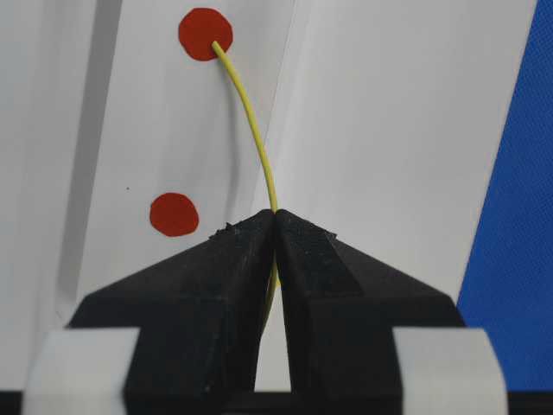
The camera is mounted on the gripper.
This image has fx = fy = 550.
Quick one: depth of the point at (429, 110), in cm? I'd say 20.8 cm.
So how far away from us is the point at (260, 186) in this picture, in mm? Looks like 204 mm.
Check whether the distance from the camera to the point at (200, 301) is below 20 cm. Yes.
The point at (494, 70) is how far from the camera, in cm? 20.8 cm or so.
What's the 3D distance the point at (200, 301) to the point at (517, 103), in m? approx 0.185 m
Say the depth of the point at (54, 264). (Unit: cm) Its depth is about 21.0 cm.
